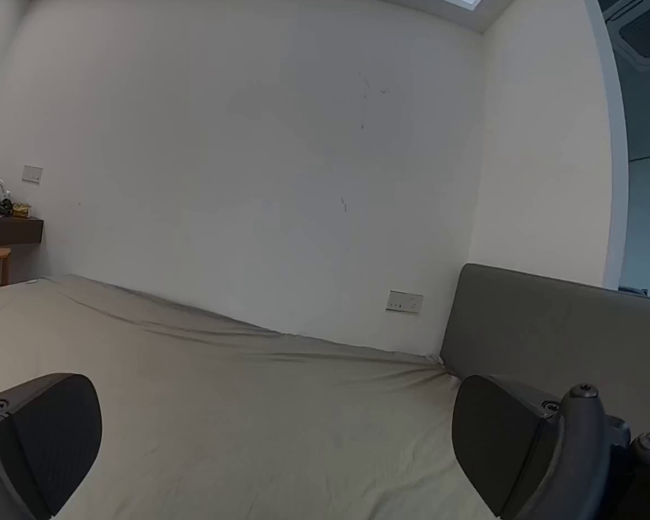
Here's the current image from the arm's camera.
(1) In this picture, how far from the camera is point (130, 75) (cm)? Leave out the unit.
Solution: 127.1
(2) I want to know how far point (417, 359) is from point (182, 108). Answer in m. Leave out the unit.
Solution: 1.697
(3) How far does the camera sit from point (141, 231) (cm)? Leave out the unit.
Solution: 136.6
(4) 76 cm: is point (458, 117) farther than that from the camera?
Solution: Yes
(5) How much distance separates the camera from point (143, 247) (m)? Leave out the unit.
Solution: 1.375
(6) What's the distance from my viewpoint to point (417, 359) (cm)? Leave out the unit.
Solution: 146.9
